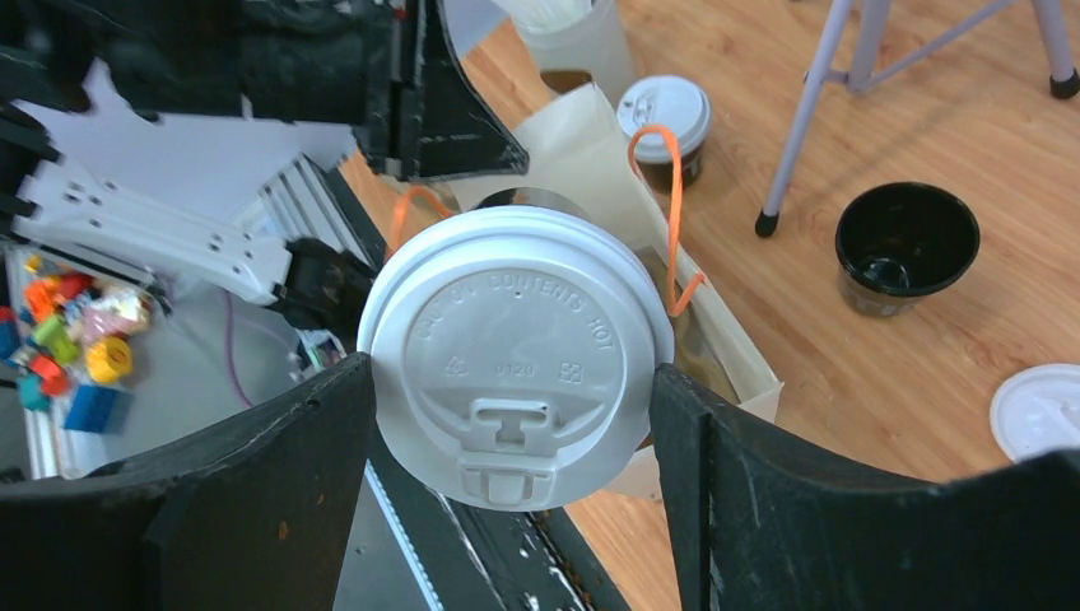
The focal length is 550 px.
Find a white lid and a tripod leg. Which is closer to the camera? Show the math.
White lid: at (515, 337), depth ≈ 13.8 cm
Tripod leg: at (808, 105), depth ≈ 43.4 cm
Depths: 13.8 < 43.4
Answer: white lid
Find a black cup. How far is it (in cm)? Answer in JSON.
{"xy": [906, 228], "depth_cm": 44.4}
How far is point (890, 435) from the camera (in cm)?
44.6
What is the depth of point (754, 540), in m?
0.08
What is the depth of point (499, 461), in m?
0.15
